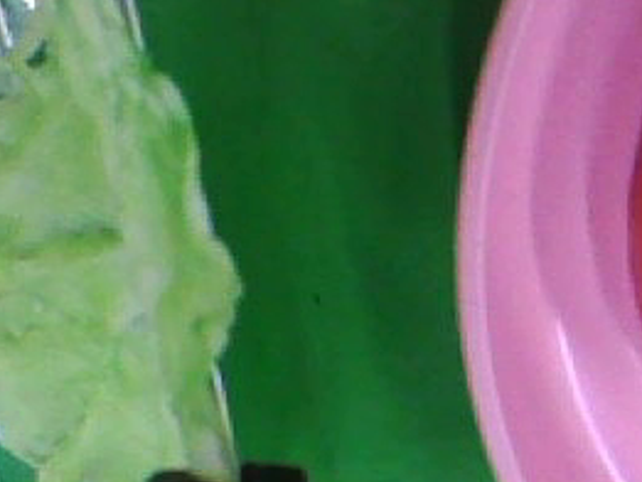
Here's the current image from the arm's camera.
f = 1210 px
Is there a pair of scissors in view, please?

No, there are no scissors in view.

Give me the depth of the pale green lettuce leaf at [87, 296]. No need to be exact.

18 centimetres

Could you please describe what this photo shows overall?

A deep green surface fills the middle of the view. On the left is something pale green, crinkled and leafy, with shiny clear-looking edges beside it, and on the right is part of a round, glossy pink object with a curved rim. Small dark shapes poke in at the bottom edge.

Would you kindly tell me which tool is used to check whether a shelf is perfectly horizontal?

A spirit level.

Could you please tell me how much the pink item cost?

I can't tell its price from a photo.

